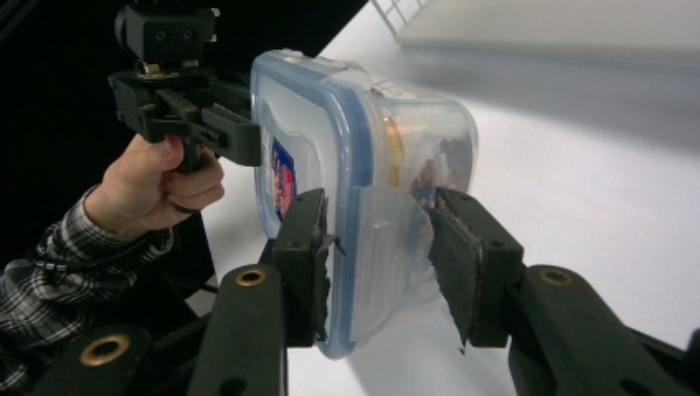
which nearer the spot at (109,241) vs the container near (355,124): The container near (355,124)
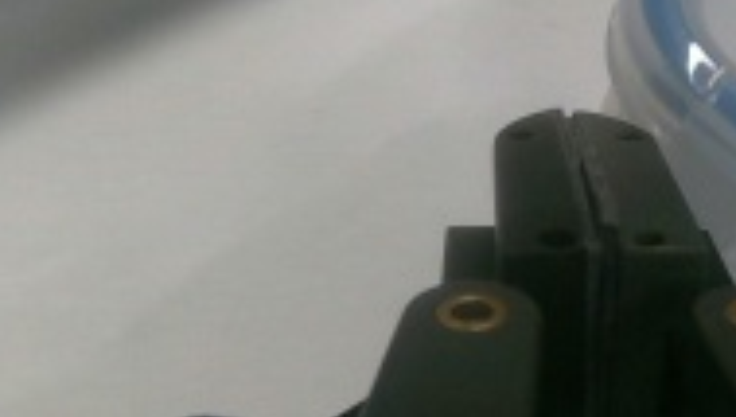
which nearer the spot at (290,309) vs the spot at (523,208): The spot at (523,208)
